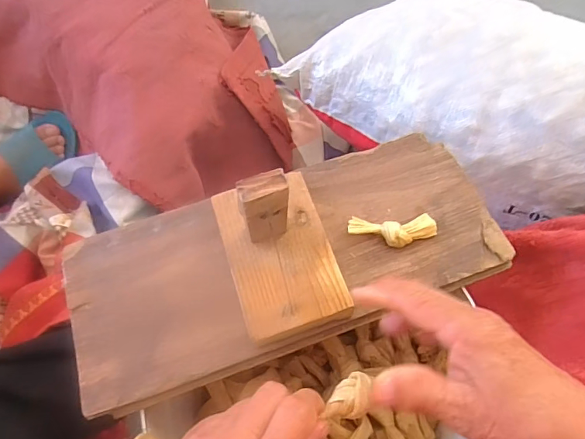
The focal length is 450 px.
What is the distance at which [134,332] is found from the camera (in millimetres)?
378

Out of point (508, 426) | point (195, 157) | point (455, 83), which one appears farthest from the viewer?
point (195, 157)

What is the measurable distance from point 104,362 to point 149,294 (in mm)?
65

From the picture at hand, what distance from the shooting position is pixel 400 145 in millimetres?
457

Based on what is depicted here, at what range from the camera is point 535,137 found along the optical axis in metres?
0.540

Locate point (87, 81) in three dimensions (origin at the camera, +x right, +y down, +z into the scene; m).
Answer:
(-0.308, -0.207, 0.669)

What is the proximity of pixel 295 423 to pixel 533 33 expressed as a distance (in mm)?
574

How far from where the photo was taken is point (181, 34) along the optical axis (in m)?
0.704

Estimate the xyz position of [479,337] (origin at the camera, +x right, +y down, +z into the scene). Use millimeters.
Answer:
(103, 65, 247)

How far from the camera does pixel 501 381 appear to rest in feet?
0.779

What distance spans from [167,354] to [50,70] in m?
0.547

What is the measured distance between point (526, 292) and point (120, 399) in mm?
404

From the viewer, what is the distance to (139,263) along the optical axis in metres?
0.408

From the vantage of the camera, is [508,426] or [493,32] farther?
[493,32]

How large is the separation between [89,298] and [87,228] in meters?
0.257

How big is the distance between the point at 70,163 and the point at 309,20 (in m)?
0.606

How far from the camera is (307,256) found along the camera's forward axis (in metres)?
0.387

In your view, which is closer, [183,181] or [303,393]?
[303,393]

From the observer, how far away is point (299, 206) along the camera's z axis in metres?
0.410

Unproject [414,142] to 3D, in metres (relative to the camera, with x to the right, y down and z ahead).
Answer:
(0.125, -0.079, 0.460)

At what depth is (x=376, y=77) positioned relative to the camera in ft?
2.104

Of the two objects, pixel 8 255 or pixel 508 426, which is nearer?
pixel 508 426

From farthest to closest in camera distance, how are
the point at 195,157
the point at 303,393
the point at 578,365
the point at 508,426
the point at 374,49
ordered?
1. the point at 195,157
2. the point at 374,49
3. the point at 578,365
4. the point at 303,393
5. the point at 508,426
